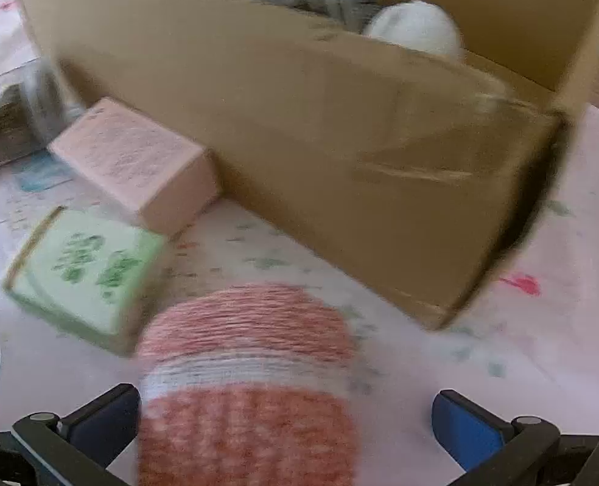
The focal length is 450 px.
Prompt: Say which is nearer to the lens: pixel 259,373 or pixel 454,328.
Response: pixel 259,373

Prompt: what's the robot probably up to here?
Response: Probably picking up the knitted item, maybe to put it in the cardboard box.

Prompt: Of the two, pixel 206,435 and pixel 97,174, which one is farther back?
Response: pixel 97,174

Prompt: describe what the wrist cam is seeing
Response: A knitted item sits between the gripper fingers on a pale patterned cloth, with a brown cardboard box and small pink and green boxes nearby.

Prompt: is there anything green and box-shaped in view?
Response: Yes, a small pale green box.

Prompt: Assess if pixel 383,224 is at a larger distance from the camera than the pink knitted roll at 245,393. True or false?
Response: true

